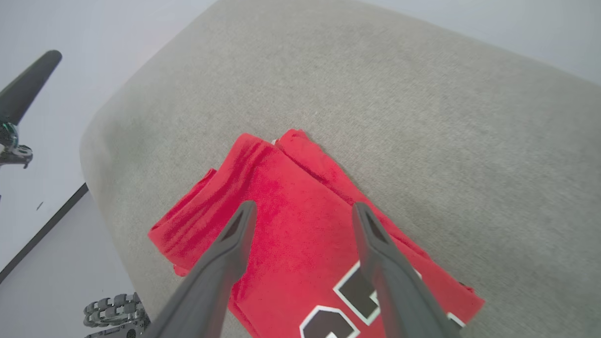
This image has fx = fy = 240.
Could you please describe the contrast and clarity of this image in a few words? Low contrast and slightly hazy
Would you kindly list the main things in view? Red cloth, beige surface, grey gripper fingers
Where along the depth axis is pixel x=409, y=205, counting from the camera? 20.9cm
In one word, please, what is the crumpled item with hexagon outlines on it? Cloth
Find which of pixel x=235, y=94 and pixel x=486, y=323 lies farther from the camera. Pixel x=235, y=94
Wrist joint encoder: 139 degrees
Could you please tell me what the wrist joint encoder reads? The wrist joint encoder reads 139 degrees.
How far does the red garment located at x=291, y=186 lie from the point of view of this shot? 20.5cm
